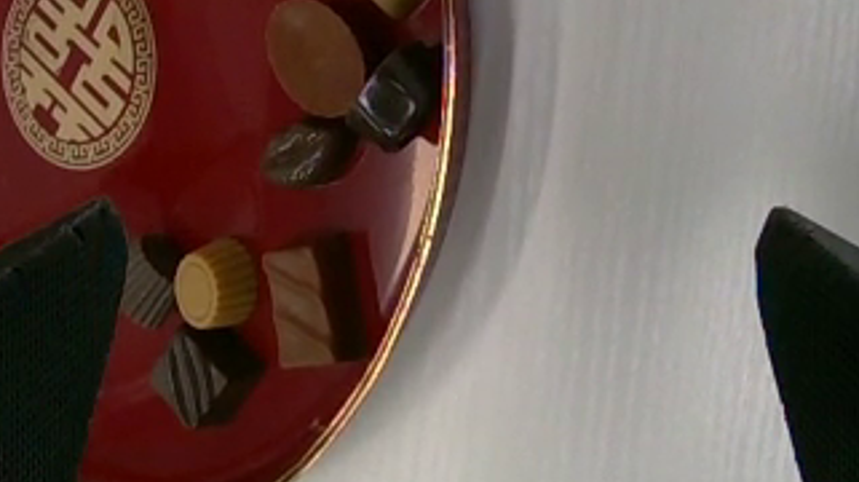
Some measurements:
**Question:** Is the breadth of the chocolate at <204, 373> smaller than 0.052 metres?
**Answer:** yes

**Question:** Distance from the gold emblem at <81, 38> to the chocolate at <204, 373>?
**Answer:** roughly 0.116 metres

